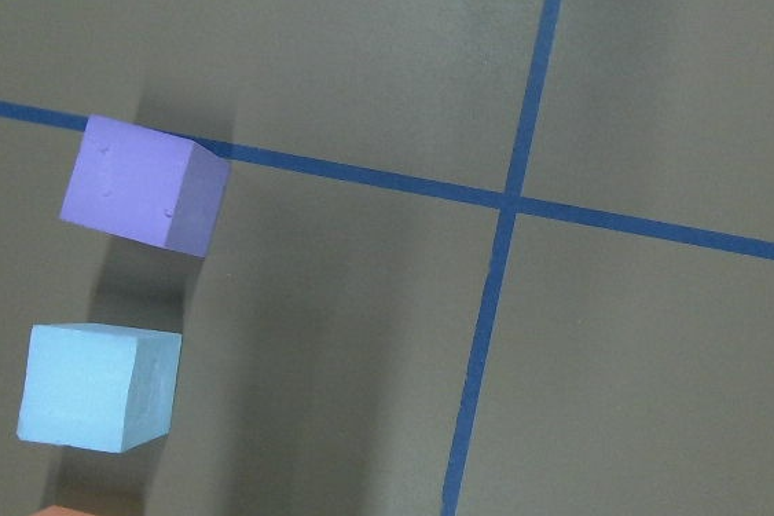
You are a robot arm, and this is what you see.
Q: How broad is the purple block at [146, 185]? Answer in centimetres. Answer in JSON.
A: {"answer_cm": 5.7}
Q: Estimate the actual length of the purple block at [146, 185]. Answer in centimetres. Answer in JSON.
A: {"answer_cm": 8.4}
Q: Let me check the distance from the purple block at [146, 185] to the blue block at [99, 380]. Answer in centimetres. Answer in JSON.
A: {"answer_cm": 10.3}
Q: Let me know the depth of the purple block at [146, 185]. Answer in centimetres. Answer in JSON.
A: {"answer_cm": 32.8}
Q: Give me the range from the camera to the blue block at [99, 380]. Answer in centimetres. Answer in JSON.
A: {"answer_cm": 32.3}
